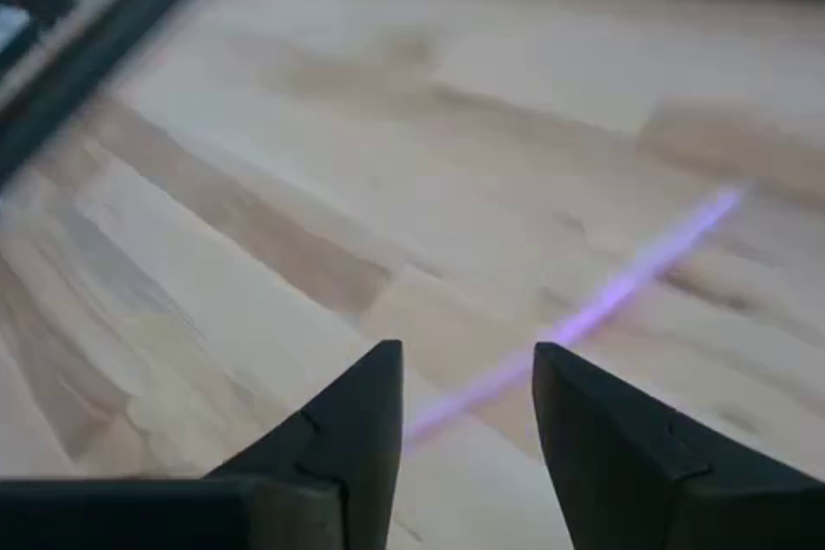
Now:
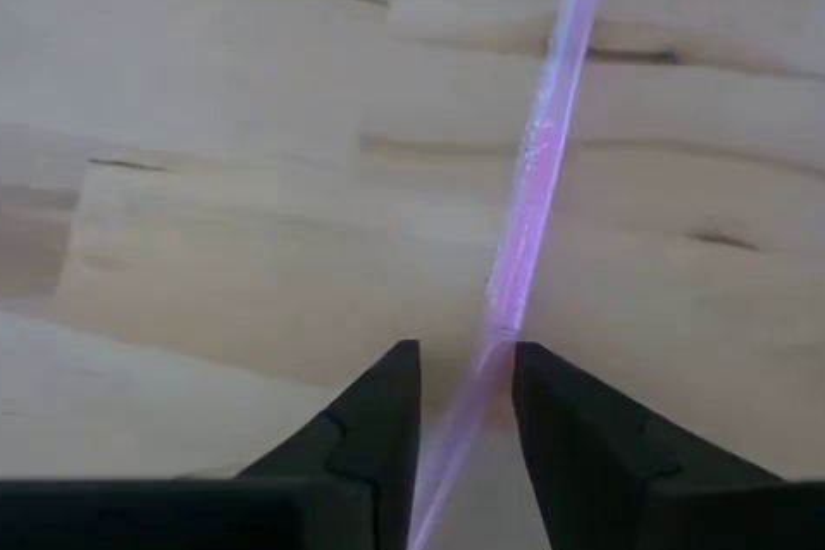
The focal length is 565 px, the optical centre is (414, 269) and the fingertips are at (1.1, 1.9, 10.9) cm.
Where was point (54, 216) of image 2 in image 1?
[377, 279]
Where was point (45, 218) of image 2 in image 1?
[377, 280]
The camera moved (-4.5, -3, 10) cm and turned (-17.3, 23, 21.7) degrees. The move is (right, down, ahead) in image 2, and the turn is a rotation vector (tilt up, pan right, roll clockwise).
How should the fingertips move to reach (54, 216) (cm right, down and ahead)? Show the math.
Same point in image 1: (377, 279)
Lens distortion: small
Corrected for the turn = (377, 279) rotated by (17.3, -23, -21.7) degrees = (99, 160)
Shift in y = 160 - 216 = -56 px
Pixels from centre = 160 - 269 = -109 px
Depth = (focal length × move down - pixels from centre × move ahead) / shift = (565 × (-3) - (-109) × 10) / (-56) = (-1695 - (-1090)) / (-56) = -605 / (-56) = 10.8 cm
Right of the camera = (x - centre x) × depth / focal length = (54 - 414) × 10.8 / 565 = -6.9 cm
Down from the camera = (y - centre y) × depth / focal length = (216 - 269) × 10.8 / 565 = -1.0 cm
From the fingertips = (right, down, depth) - fingertips = (-6.9, -1.0, 10.8) - (1.1, 1.9, 10.9) = (-8.0, -2.9, -0.1) cm
Is that point where the fingertips would close? no
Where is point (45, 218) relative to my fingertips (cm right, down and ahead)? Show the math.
Same point in image 1: (377, 280)
Lens distortion: small
Corrected for the turn = (377, 280) rotated by (17.3, -23, -21.7) degrees = (100, 161)
Shift in y = 161 - 218 = -57 px
Pixels from centre = 161 - 269 = -108 px
Depth = (focal length × move down - pixels from centre × move ahead) / shift = (565 × (-3) - (-108) × 10) / (-57) = (-1695 - (-1080)) / (-57) = -615 / (-57) = 10.8 cm
Right of the camera = (x - centre x) × depth / focal length = (45 - 414) × 10.8 / 565 = -7.1 cm
Down from the camera = (y - centre y) × depth / focal length = (218 - 269) × 10.8 / 565 = -1.0 cm
From the fingertips = (right, down, depth) - fingertips = (-7.1, -1.0, 10.8) - (1.1, 1.9, 10.9) = (-8.2, -2.9, -0.1) cm
Is that point where the fingertips would close? no
